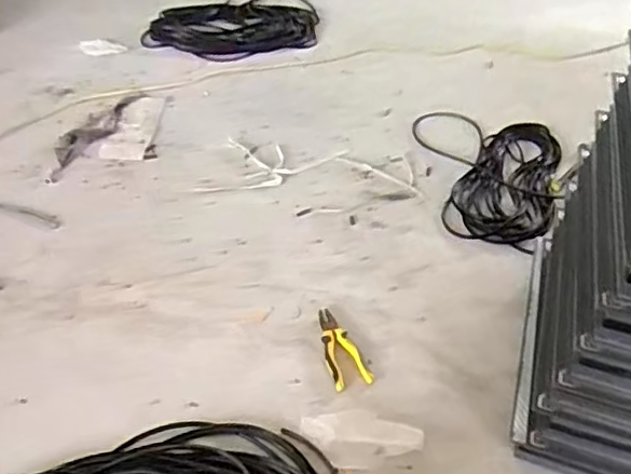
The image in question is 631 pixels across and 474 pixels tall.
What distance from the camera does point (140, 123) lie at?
1650 mm

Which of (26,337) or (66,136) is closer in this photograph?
(26,337)

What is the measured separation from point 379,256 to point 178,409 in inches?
22.90

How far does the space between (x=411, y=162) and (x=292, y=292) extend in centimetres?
56.9

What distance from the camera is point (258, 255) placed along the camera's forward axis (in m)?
1.385

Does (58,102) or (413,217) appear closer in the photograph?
(413,217)

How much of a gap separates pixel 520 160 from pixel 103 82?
1216mm

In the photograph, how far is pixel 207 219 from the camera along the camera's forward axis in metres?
1.466

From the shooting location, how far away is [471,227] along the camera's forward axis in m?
1.535

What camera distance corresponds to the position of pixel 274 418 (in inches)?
42.72

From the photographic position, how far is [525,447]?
102.3 centimetres

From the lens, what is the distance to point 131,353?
3.810ft

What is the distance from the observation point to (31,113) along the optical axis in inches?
68.59

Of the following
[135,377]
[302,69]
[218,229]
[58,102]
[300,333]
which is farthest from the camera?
[302,69]

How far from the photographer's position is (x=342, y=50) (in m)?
2.083

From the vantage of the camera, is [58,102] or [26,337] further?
[58,102]

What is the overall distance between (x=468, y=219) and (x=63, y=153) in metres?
0.980

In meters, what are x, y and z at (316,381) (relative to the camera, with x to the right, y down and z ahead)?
(0.002, 0.265, 1.162)

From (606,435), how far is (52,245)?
1.120 meters

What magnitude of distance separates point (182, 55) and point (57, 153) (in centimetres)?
55.7

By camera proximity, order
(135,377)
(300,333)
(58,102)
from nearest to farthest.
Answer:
(135,377) < (300,333) < (58,102)

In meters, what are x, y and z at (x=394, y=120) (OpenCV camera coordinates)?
(0.232, -0.343, 1.864)

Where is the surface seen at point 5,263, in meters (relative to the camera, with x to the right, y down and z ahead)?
(-0.646, 0.056, 1.318)
